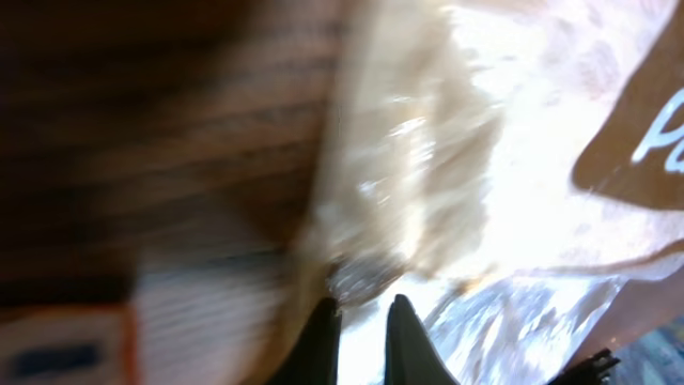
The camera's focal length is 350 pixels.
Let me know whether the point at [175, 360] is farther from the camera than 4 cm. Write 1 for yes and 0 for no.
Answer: 1
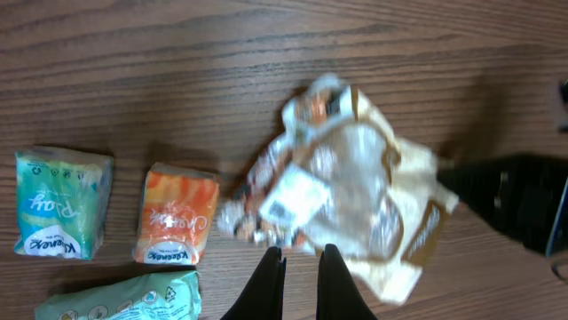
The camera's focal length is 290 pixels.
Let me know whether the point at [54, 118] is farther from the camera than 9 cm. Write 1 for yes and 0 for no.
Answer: 1
